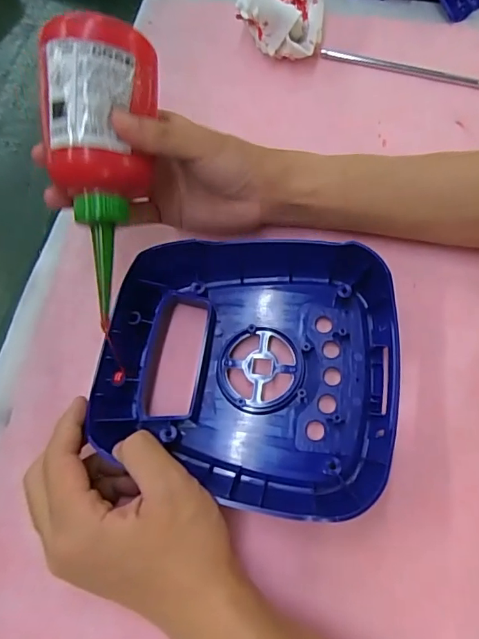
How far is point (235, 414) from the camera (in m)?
0.280
